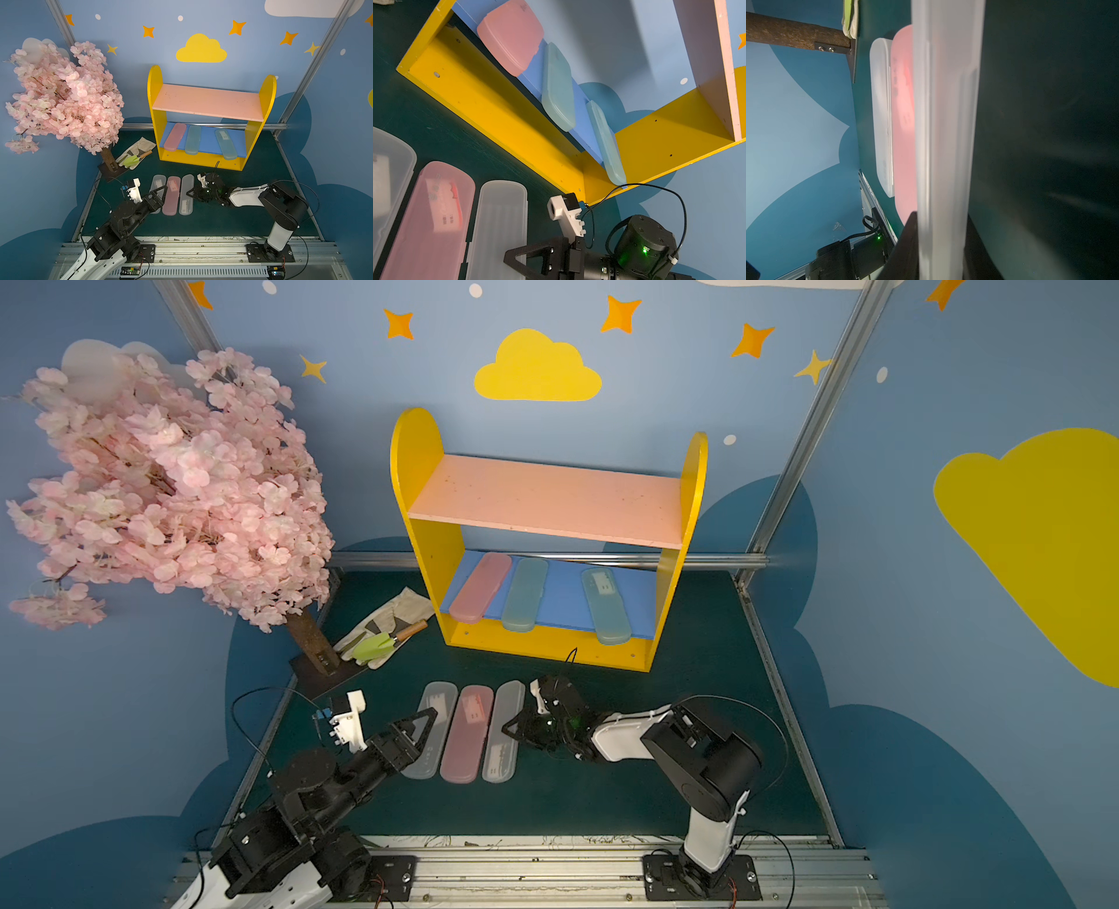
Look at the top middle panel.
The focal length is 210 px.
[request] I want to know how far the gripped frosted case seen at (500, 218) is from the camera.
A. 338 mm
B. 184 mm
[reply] A. 338 mm
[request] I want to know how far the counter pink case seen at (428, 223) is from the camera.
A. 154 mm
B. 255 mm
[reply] B. 255 mm
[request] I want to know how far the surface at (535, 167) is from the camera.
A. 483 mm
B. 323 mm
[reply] A. 483 mm
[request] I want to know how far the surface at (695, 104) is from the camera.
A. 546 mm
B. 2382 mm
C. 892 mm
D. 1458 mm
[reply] A. 546 mm
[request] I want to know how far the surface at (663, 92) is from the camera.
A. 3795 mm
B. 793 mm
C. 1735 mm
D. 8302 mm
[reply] B. 793 mm
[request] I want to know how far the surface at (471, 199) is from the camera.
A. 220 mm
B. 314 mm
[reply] B. 314 mm
